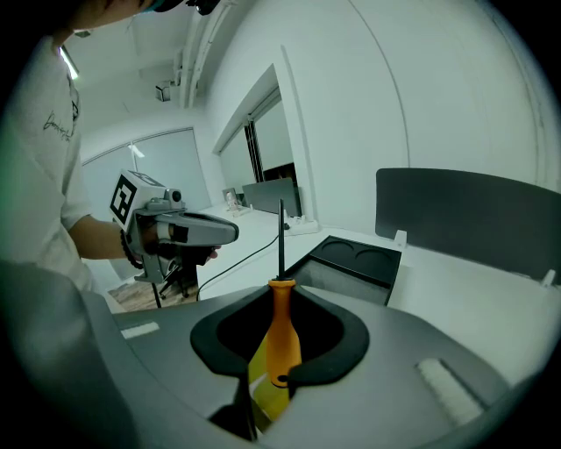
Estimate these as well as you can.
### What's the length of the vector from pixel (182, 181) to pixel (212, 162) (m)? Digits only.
0.67

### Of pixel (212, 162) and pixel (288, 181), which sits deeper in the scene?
pixel (212, 162)

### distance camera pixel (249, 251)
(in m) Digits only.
0.55

